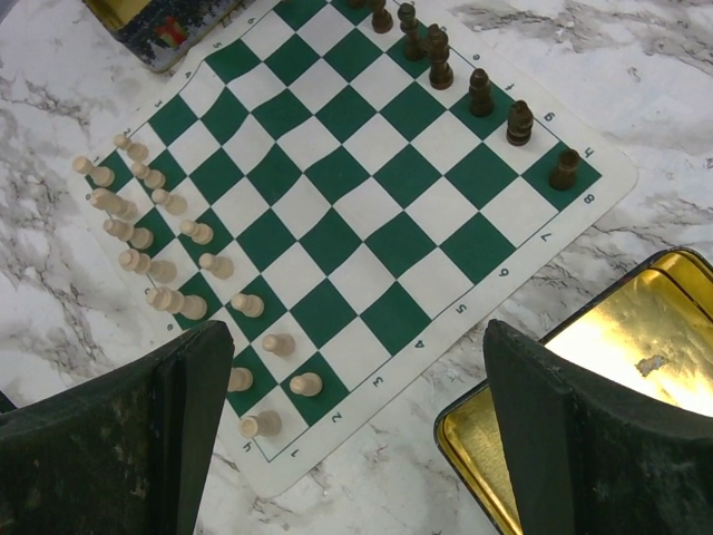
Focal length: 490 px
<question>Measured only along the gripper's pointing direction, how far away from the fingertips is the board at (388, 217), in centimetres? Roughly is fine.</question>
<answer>roughly 17 centimetres</answer>
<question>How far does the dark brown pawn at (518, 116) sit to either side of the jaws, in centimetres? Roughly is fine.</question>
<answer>right by 10 centimetres</answer>
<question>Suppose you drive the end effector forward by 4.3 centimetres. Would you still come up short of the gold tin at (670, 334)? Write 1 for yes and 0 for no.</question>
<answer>1</answer>
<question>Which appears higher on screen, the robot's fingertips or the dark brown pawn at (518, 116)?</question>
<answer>the dark brown pawn at (518, 116)</answer>
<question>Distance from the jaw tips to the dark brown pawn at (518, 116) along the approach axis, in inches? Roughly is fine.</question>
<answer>roughly 7 inches</answer>
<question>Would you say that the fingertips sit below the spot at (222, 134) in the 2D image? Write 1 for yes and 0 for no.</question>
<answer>1</answer>
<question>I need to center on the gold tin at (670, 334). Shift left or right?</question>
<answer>right</answer>
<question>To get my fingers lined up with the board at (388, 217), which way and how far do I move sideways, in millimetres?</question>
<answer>right by 17 millimetres</answer>
